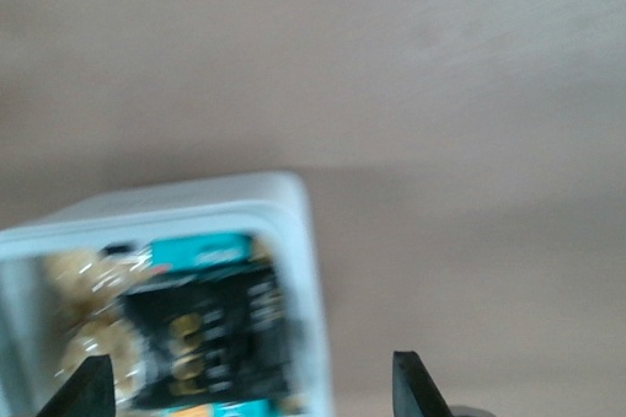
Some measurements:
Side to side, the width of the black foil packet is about 6.4 centimeters.
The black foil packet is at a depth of 20.3 centimeters.
